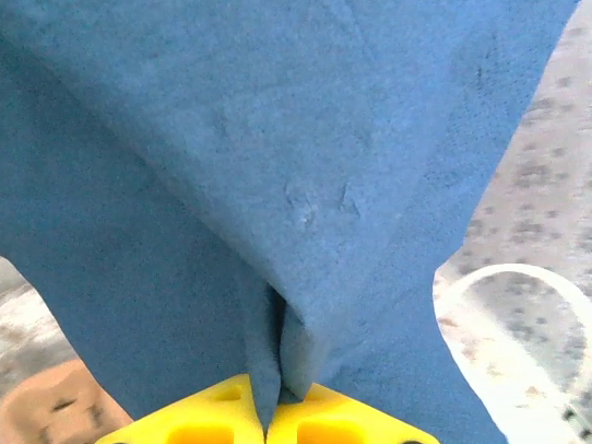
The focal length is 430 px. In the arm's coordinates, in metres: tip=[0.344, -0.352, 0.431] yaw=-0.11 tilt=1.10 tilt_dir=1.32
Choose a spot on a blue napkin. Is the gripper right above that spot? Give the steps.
Blue napkin: pixel (229, 172)
Going straight down, the gripper lands at: (262, 399)
Gap right in the picture ≈ -0.019 m
Gap up in the picture ≈ 0.013 m
Picture right, in the arm's axes = (cos(yaw), sin(yaw)) = (cos(-0.11), sin(-0.11)) = (0.994, -0.110)
Picture up, in the arm's axes = (-sin(yaw), cos(yaw)) = (0.110, 0.994)
Move = gap right · picture right + gap up · picture up = -0.019 · (0.994, -0.110) + 0.013 · (0.110, 0.994) = (-0.017, 0.015) m
Goal = tip + move = (0.344, -0.352) + (-0.017, 0.015) = (0.327, -0.337) m
Distance to move = √((-0.017)² + 0.015²) = 0.023 m
Lined up (within 0.02 m)? 0.023 ≥ 0.02, so no
